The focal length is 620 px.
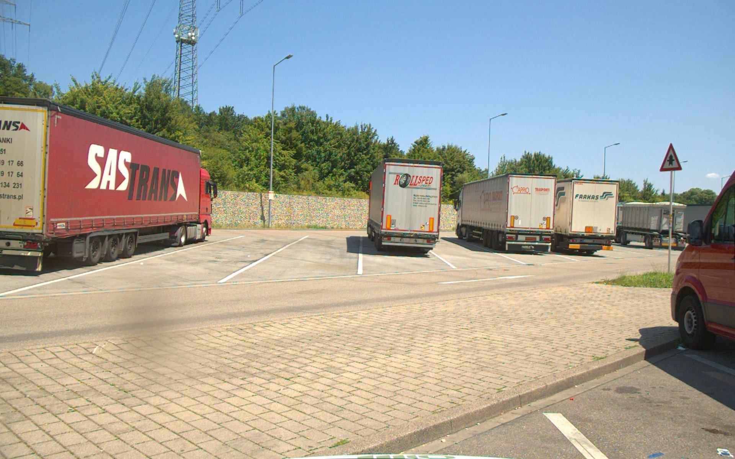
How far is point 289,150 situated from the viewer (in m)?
55.7

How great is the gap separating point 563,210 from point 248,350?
30121 mm

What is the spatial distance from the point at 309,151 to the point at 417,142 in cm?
1829

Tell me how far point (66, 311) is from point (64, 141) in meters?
6.69

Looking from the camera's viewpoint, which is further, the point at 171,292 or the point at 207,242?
the point at 207,242

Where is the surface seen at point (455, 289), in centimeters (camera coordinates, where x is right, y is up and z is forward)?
(192, -141, 1443)

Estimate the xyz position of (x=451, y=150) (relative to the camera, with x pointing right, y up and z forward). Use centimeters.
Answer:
(929, 851, 7310)

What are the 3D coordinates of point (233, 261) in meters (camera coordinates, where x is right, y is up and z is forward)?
(-4.72, -1.15, 20.82)

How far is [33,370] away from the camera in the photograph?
18.1ft

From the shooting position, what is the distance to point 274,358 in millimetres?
6494

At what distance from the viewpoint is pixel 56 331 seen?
7993 millimetres

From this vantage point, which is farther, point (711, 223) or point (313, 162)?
point (313, 162)

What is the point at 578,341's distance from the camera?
781cm

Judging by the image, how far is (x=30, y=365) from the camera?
5702 mm

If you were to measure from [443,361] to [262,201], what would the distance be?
42966 mm

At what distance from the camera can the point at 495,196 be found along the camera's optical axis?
34780 mm

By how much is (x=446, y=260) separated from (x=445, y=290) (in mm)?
11773

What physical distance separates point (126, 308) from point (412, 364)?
20.3 ft

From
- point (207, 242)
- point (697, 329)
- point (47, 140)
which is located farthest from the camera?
point (207, 242)

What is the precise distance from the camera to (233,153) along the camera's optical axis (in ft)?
172

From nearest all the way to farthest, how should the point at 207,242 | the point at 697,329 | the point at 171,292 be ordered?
the point at 697,329 → the point at 171,292 → the point at 207,242

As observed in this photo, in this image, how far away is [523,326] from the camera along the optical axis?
8739 mm
